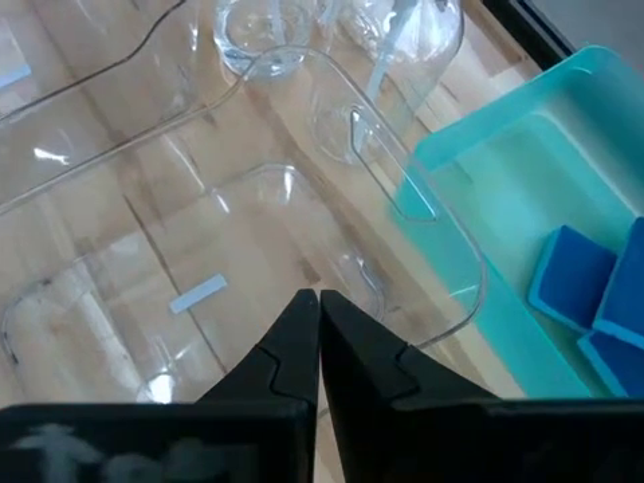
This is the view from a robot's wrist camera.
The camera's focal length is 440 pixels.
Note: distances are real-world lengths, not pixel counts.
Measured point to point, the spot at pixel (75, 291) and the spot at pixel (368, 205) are 21 cm apart.
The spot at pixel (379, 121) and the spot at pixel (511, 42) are 16 cm apart.
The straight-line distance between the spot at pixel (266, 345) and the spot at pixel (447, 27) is 21 cm.
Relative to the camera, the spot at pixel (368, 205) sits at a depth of 33 cm.
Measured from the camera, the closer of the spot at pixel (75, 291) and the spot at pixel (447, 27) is the spot at pixel (447, 27).
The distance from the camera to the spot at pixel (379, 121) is 35 cm.
